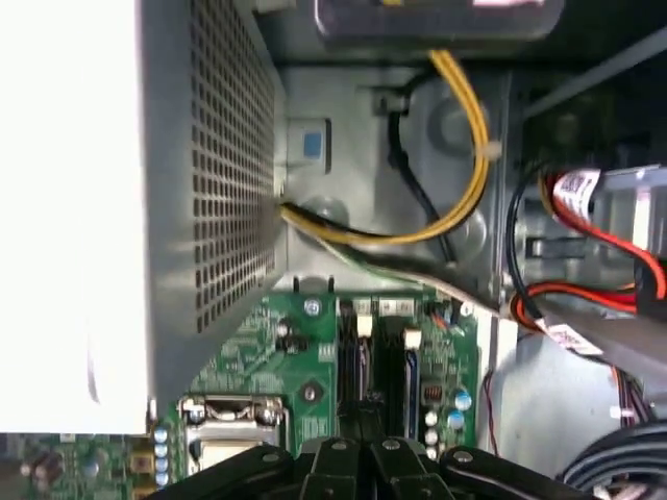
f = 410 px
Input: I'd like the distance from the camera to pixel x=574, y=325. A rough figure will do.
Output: 12 cm.
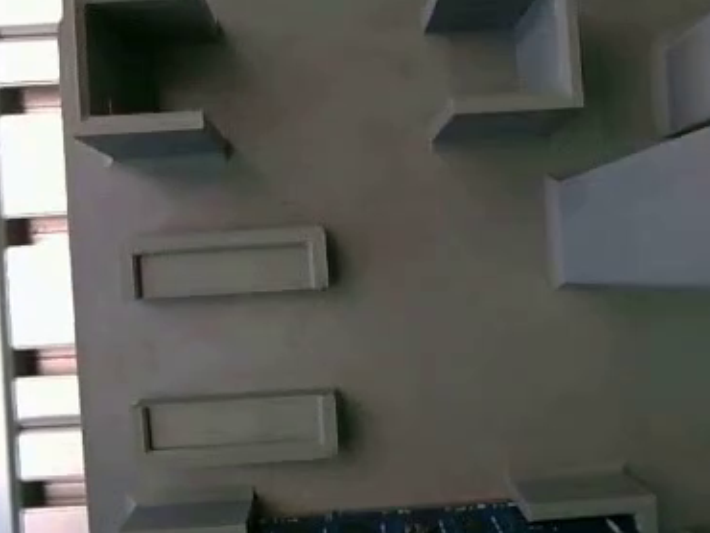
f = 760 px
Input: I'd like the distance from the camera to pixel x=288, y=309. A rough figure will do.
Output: 22 cm.
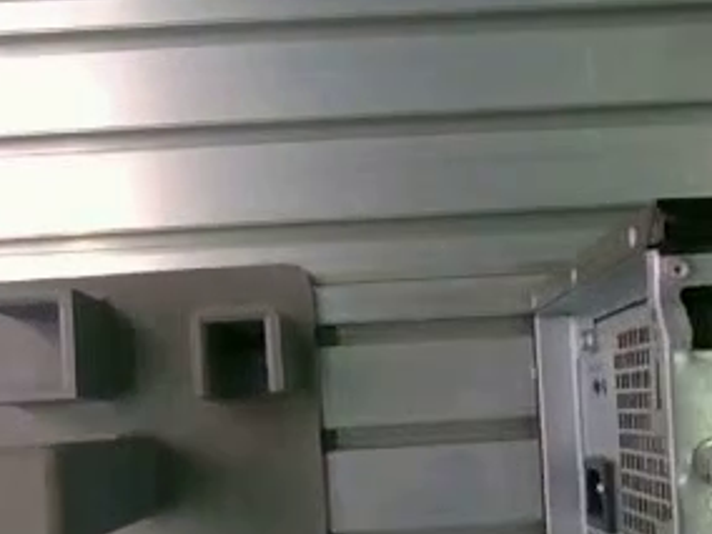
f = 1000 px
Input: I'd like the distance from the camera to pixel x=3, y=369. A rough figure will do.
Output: 37 cm.
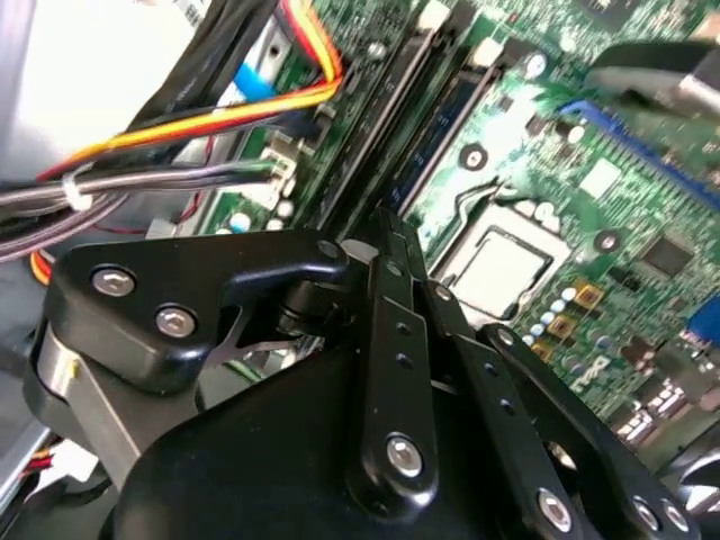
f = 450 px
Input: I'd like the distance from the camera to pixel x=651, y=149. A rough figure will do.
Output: 16 cm.
